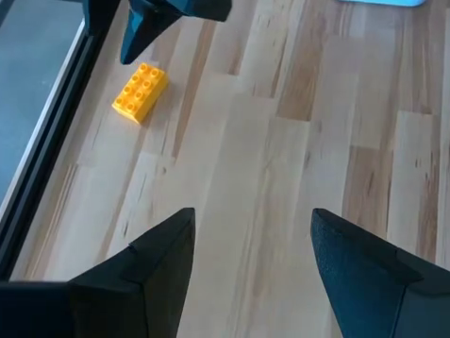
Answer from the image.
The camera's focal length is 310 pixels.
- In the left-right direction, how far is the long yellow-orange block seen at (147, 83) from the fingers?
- 104 mm to the left
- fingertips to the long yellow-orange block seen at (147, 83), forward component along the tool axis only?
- approx. 259 mm
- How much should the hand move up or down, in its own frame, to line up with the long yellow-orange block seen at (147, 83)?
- 31 mm up
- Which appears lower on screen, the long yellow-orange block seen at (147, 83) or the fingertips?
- the fingertips
